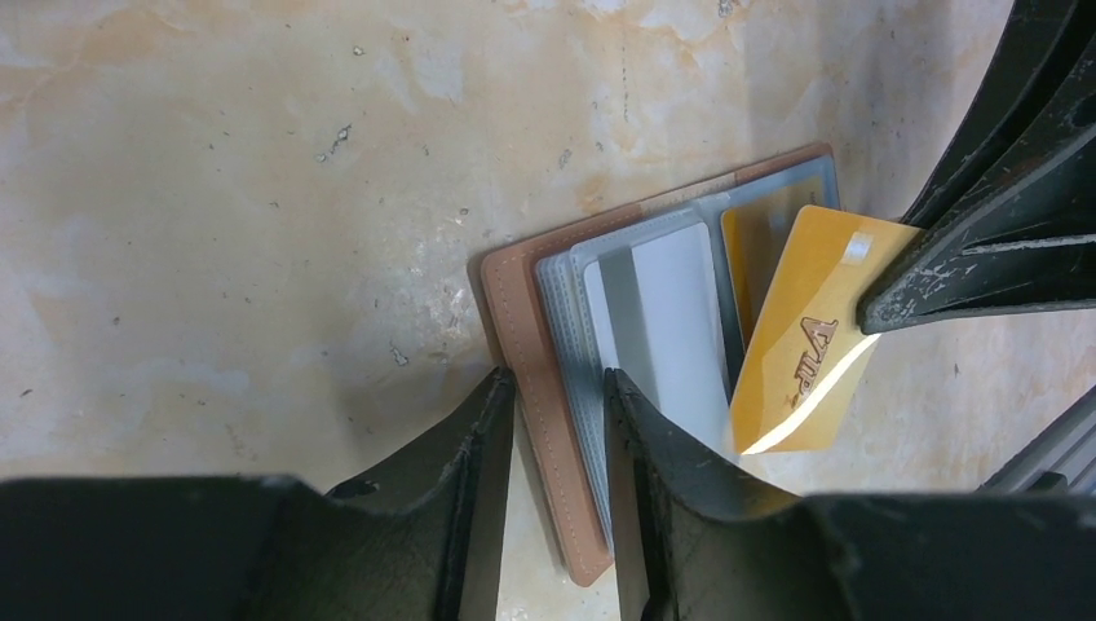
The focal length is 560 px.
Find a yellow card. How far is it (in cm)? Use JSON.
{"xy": [808, 352], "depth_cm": 18.2}
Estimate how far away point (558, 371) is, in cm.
15.2
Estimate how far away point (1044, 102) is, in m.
0.161
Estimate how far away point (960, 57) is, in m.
0.283
